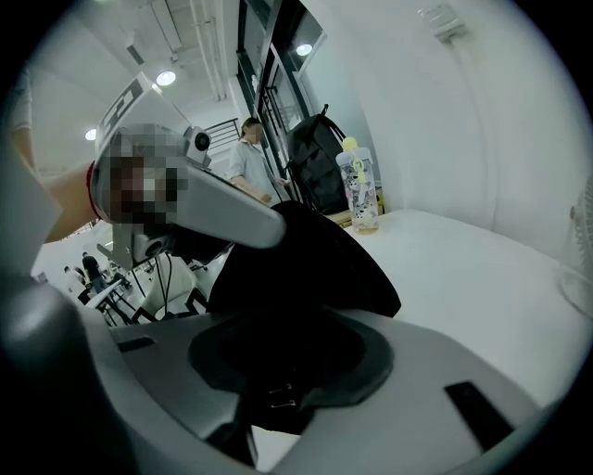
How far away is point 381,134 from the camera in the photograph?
1.225ft

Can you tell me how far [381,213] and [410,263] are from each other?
1.073 feet

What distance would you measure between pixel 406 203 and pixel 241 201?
541mm

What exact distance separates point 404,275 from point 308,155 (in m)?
0.474

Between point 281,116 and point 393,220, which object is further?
point 281,116

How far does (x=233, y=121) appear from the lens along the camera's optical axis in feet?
11.729

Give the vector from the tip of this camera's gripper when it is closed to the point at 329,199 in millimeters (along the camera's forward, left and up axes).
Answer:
(369, -133, 168)

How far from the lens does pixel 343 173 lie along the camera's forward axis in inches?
12.33

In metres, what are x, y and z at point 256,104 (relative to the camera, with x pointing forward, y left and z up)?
(2.230, 0.766, 2.643)

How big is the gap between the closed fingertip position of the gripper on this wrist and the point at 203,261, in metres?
0.087

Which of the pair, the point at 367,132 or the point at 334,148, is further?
the point at 367,132

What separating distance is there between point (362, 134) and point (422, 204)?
0.734m

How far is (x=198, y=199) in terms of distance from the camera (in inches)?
2.52

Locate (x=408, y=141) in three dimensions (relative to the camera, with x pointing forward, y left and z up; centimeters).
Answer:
(30.9, -35.0, 27.8)

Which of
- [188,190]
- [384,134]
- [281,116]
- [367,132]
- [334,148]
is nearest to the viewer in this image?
[188,190]

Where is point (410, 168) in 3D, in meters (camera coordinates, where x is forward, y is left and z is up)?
(0.342, -0.371, 0.203)

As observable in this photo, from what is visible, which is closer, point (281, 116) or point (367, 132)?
point (367, 132)

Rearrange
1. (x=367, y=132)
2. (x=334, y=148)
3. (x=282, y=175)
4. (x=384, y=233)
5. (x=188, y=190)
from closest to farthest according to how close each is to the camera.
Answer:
(x=188, y=190) < (x=384, y=233) < (x=334, y=148) < (x=367, y=132) < (x=282, y=175)

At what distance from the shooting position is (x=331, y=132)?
0.481 meters

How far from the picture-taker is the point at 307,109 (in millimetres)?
1145

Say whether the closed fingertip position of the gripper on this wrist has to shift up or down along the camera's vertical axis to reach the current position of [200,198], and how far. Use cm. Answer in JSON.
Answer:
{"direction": "up", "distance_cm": 7.1}

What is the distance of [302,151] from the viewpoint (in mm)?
486

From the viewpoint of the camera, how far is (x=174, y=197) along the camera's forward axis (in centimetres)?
6.1

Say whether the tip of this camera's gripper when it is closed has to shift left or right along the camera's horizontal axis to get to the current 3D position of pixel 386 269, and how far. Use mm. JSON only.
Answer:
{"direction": "right", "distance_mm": 173}

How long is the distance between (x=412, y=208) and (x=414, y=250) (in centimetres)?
25.6

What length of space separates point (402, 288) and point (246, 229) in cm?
23.1

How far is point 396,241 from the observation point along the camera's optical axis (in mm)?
275
